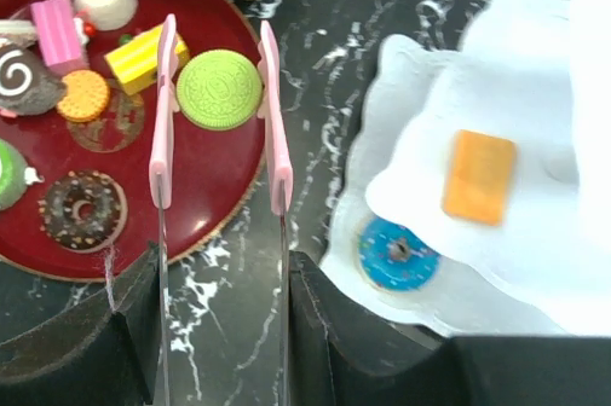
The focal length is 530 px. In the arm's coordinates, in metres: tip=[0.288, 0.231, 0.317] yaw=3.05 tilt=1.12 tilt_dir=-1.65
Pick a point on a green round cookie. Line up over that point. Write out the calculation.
Green round cookie: at (219, 87)
Spot straight below the gripper: (246, 310)
Offset right in the image: about -0.001 m
Offset up in the image: about 0.050 m
Image right, in the arm's axes = (cos(yaw), sin(yaw)) = (cos(3.05), sin(3.05)) = (-0.996, 0.091)
Image up, in the arm's axes = (-sin(yaw), cos(yaw)) = (-0.091, -0.996)
Move = offset right * image right + offset up * image up = -0.001 * (-0.996, 0.091) + 0.050 * (-0.091, -0.996) = (-0.004, -0.050) m
New position = tip + move = (0.288, 0.231) + (-0.004, -0.050) = (0.284, 0.181) m
Distance to move = sqrt((-0.004)^2 + (-0.050)^2) = 0.050 m
Lined up before the move (within 0.02 m)? 0.050 >= 0.02, so no
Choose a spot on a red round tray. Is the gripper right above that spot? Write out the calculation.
Red round tray: at (217, 163)
Spot straight below the gripper: (246, 310)
Offset right in the image: about -0.025 m
Offset up in the image: about 0.128 m
Image right, in the arm's axes = (cos(yaw), sin(yaw)) = (cos(3.05), sin(3.05)) = (-0.996, 0.091)
Image up, in the arm's axes = (-sin(yaw), cos(yaw)) = (-0.091, -0.996)
Move = offset right * image right + offset up * image up = -0.025 * (-0.996, 0.091) + 0.128 * (-0.091, -0.996) = (0.013, -0.130) m
New position = tip + move = (0.288, 0.231) + (0.013, -0.130) = (0.301, 0.101) m
Distance to move = sqrt(0.013^2 + (-0.130)^2) = 0.131 m
Lined up (within 0.02 m)? 0.131 >= 0.02, so no
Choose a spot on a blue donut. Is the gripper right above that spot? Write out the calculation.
Blue donut: at (398, 260)
Spot straight below the gripper: (246, 310)
Offset right in the image: about 0.124 m
Offset up in the image: about 0.038 m
Image right, in the arm's axes = (cos(yaw), sin(yaw)) = (cos(3.05), sin(3.05)) = (-0.996, 0.091)
Image up, in the arm's axes = (-sin(yaw), cos(yaw)) = (-0.091, -0.996)
Move = offset right * image right + offset up * image up = 0.124 * (-0.996, 0.091) + 0.038 * (-0.091, -0.996) = (-0.127, -0.027) m
New position = tip + move = (0.288, 0.231) + (-0.127, -0.027) = (0.161, 0.204) m
Distance to move = sqrt((-0.127)^2 + (-0.027)^2) = 0.130 m
Lined up (within 0.02 m)? 0.130 >= 0.02, so no
